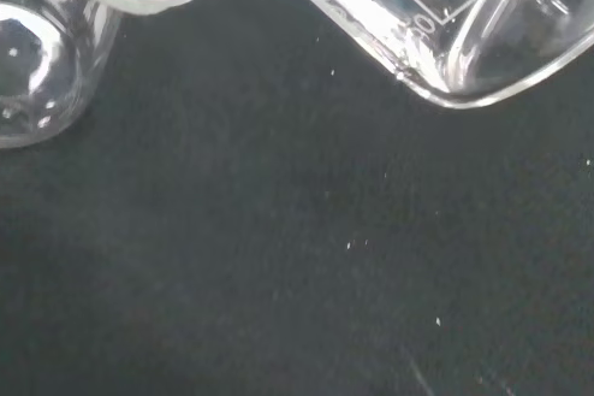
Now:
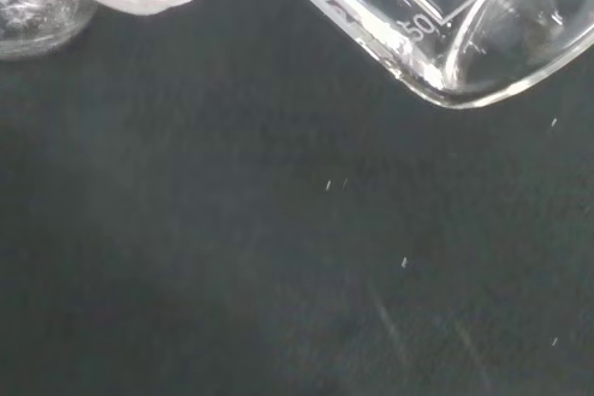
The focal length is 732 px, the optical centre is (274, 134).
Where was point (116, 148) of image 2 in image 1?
[123, 226]
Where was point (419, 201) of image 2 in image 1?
[448, 253]
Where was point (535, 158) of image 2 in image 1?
[572, 197]
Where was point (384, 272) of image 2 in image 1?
[416, 332]
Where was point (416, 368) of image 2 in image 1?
out of view
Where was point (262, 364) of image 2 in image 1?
out of view
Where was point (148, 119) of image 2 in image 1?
[156, 193]
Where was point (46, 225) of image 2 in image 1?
[55, 311]
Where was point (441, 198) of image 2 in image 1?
[473, 247]
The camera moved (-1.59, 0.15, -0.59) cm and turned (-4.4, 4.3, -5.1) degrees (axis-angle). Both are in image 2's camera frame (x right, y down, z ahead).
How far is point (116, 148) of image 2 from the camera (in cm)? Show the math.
In image 1: (123, 226)
Lens distortion: small
Without the rotation = (123, 226) rotated by (4.4, -4.3, 5.1) degrees = (61, 154)
Parallax in x = 61 - 116 = -55 px
Pixels from centre = 61 - 274 = -213 px
Depth = (focal length * move right - pixels from centre * move ahead) / parallax = (732 * (-1.59) - (-213) * (-0.59)) / (-55) = (-1163.88 - 125.67) / (-55) = -1289.55 / (-55) = 23.4 cm
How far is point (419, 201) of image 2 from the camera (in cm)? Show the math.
In image 1: (448, 253)
Lens distortion: small
Without the rotation = (448, 253) rotated by (4.4, -4.3, 5.1) degrees = (381, 207)
Parallax in x = 381 - 419 = -38 px
Pixels from centre = 381 - 274 = 107 px
Depth = (focal length * move right - pixels from centre * move ahead) / parallax = (732 * (-1.59) - 107 * (-0.59)) / (-38) = (-1163.88 - (-63.13)) / (-38) = -1100.75 / (-38) = 29.0 cm
